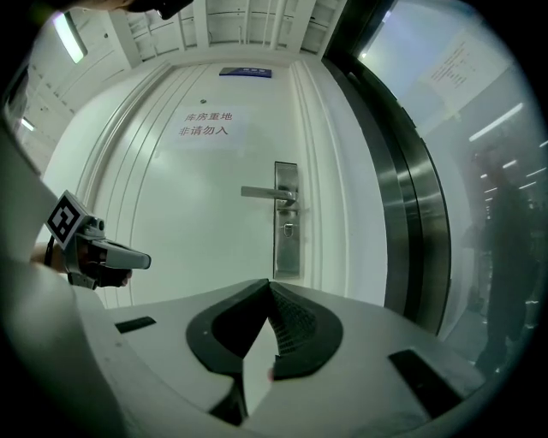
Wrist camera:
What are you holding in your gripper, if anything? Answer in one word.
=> Nothing
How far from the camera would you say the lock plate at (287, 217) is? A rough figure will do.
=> 34 cm
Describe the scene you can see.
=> I'm facing a closed door with a metal lever handle and a paper notice on it. To the right is a reflective glass panel with a dark metal frame, and another gripper-like device with a black-and-white square marker is at the left. Ceiling lights and pipes are visible overhead.
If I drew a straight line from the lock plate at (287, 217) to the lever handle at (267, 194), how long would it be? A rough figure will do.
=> 9 cm
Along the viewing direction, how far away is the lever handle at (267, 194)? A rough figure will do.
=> 29 cm
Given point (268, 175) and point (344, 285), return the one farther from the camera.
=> point (268, 175)
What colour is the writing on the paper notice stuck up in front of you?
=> The writing on the notice is red.
